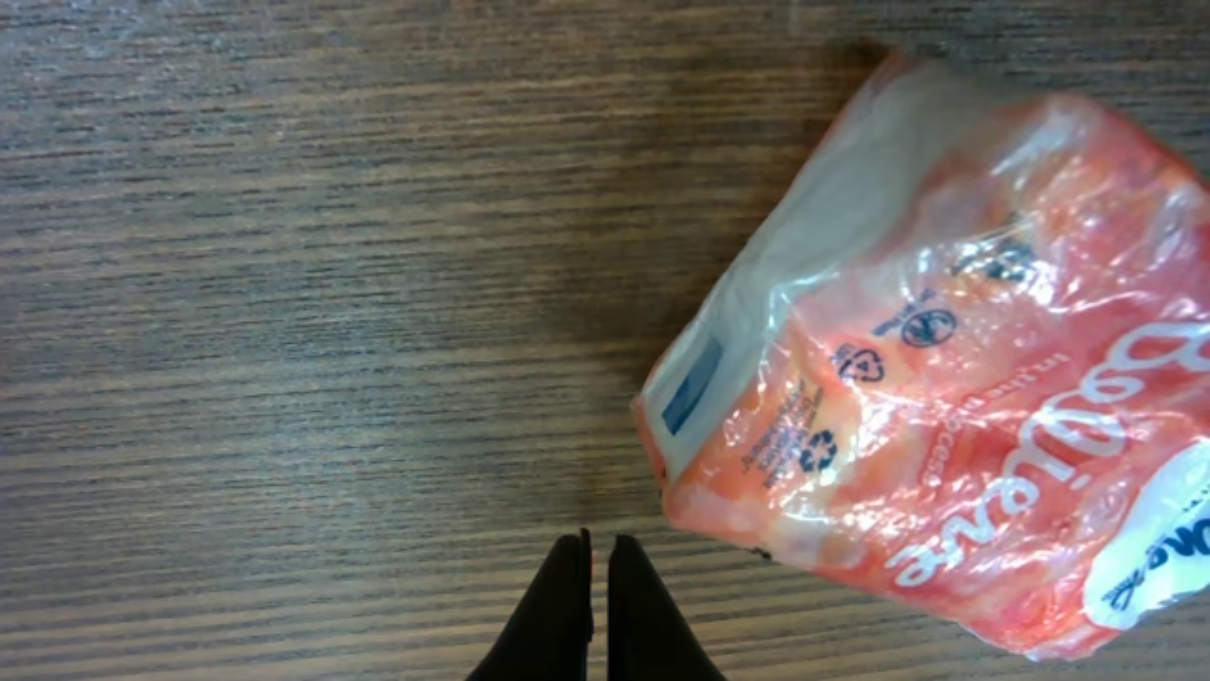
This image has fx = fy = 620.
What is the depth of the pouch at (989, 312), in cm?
6.2
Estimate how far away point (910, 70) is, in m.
0.07
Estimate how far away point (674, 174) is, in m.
0.07
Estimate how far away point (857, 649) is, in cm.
12.7
